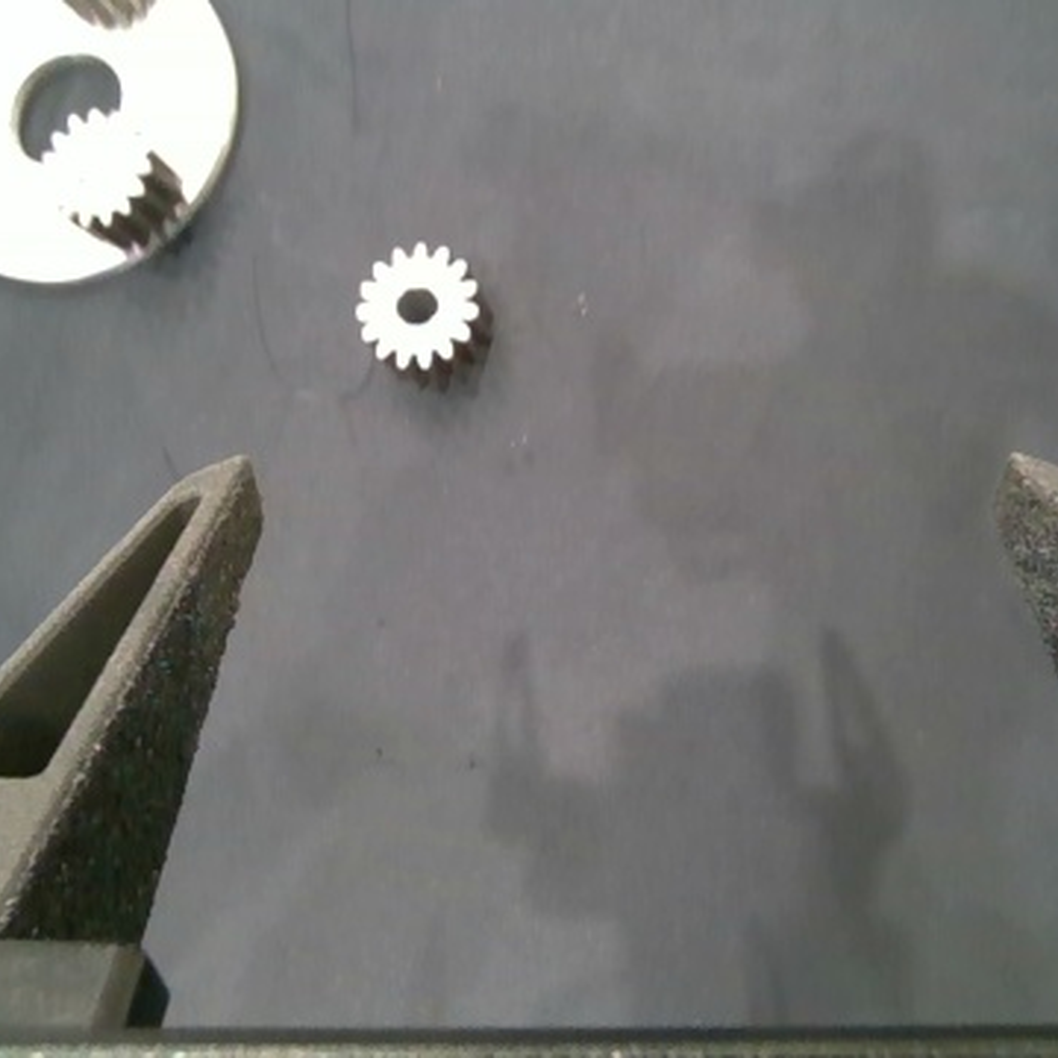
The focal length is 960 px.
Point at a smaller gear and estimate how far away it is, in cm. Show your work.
Position in the image: (418, 310)
Opposite edges: (360, 319), (476, 299)
Size in pixels = √((476 - 360)² + (319 - 299)²) = 118 px
True size ≈ 3.9 cm
Distance = focal length · true size / size in pixels = 960 · 3.9 / 118 = 31.7 cm
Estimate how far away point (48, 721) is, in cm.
8.8
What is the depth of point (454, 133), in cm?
35.1
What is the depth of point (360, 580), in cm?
33.6
